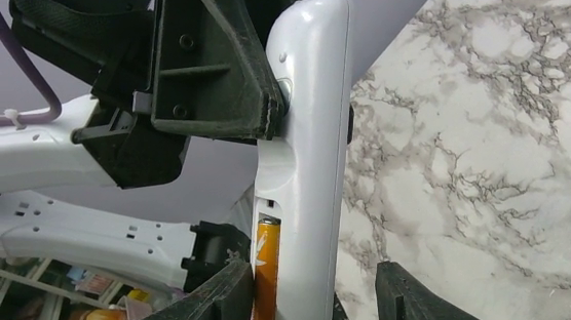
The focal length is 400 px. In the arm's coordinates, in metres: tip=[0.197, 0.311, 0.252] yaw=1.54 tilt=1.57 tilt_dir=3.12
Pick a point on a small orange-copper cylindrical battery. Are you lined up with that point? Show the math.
Small orange-copper cylindrical battery: pixel (268, 236)
Going straight down, the gripper lands at: (314, 271)
Offset right in the image ~ -0.002 m
Offset up in the image ~ 0.006 m
Image right, in the arm's axes = (cos(yaw), sin(yaw)) = (cos(1.54), sin(1.54)) = (0.031, 1.000)
Image up, in the arm's axes = (-sin(yaw), cos(yaw)) = (-1.000, 0.031)
Move = offset right * image right + offset up * image up = -0.002 * (0.031, 1.000) + 0.006 * (-1.000, 0.031) = (-0.006, -0.002) m
Goal = tip + move = (0.197, 0.311) + (-0.006, -0.002) = (0.191, 0.309) m
Length of the move = sqrt((-0.006)**2 + (-0.002)**2) = 0.006 m
Lined up (within 0.02 m)? 0.006 < 0.02, so yes
